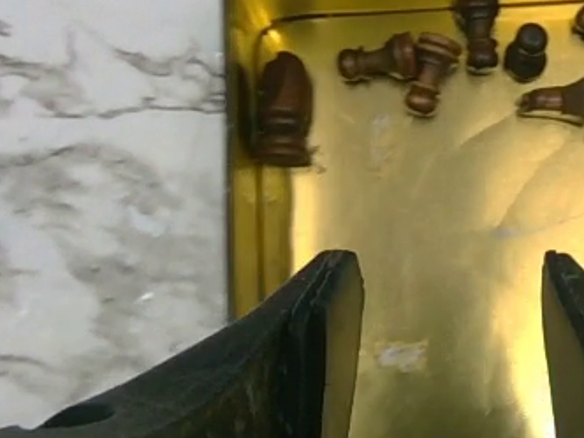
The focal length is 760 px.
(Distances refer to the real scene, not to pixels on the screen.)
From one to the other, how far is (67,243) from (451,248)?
13.0cm

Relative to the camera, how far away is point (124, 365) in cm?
27.3

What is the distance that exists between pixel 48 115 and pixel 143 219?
0.052 metres

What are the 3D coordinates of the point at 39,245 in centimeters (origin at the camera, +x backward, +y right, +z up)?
(-28.6, -8.3, -0.8)

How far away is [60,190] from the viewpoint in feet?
0.944

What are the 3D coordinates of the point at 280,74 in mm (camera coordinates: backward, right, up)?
(-260, -3, 48)

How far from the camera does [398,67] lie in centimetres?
25.9

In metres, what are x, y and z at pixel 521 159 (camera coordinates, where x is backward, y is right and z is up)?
(-0.258, 0.080, 0.021)

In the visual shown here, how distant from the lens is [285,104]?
0.258 meters

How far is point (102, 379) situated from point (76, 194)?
0.208 feet

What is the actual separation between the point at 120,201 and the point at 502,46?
0.144m

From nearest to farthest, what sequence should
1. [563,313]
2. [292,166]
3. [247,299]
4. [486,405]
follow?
[563,313]
[247,299]
[486,405]
[292,166]

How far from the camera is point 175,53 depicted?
0.951ft

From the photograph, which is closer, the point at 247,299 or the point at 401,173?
the point at 247,299

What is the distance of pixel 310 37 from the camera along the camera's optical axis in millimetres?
277

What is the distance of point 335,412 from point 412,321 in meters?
0.135

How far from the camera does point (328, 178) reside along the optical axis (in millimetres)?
269

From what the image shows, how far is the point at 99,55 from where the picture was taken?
0.295 meters

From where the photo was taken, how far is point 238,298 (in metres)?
0.220

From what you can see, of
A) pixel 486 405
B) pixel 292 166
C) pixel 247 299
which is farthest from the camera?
pixel 292 166

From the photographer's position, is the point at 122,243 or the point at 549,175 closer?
the point at 549,175

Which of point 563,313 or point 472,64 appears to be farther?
point 472,64

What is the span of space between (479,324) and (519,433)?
3.7cm
